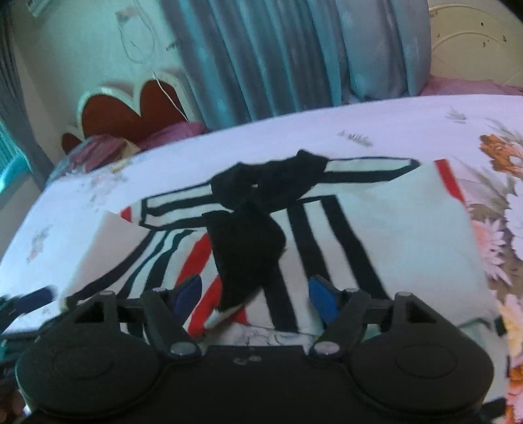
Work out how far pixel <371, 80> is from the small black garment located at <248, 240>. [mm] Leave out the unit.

1295

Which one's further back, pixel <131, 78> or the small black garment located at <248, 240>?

pixel <131, 78>

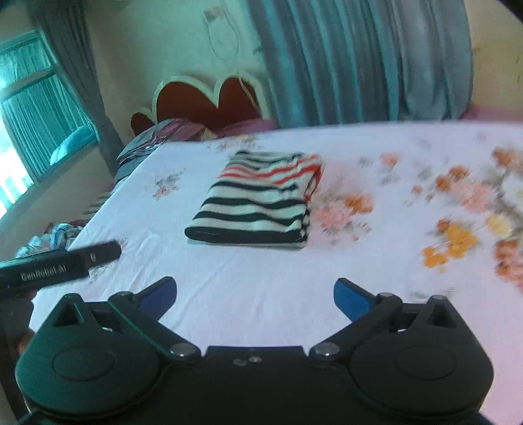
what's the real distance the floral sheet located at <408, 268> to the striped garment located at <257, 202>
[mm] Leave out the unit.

274

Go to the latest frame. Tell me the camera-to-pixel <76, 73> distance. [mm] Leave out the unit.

1344

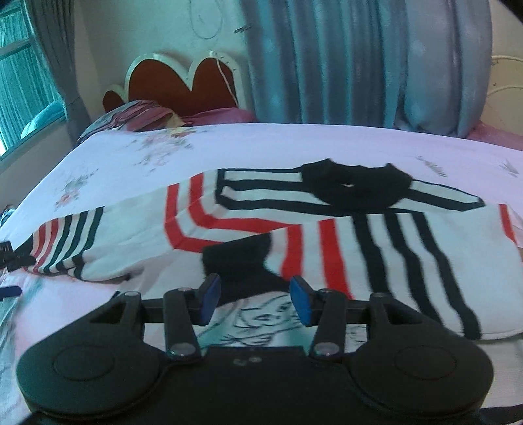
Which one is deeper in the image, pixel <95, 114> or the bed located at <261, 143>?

pixel <95, 114>

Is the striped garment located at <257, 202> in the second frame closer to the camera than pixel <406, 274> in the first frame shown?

no

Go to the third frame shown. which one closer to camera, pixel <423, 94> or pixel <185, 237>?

pixel <185, 237>

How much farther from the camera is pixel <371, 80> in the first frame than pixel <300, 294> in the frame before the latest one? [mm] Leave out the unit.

748

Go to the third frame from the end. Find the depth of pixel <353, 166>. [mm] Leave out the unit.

273

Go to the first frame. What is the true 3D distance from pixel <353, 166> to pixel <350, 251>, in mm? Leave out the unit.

126

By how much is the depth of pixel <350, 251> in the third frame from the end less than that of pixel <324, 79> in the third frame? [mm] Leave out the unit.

984

